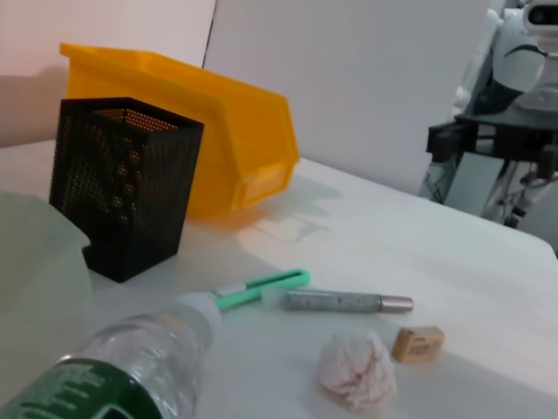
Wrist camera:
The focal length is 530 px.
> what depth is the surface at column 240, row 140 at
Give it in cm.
58.9 cm
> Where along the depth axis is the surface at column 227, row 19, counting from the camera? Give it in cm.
84.9 cm
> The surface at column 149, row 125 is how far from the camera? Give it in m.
0.412 m
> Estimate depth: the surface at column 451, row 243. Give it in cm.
63.4 cm
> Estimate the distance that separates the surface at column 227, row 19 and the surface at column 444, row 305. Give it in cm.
58.7 cm
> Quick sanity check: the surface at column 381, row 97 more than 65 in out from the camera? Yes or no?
no
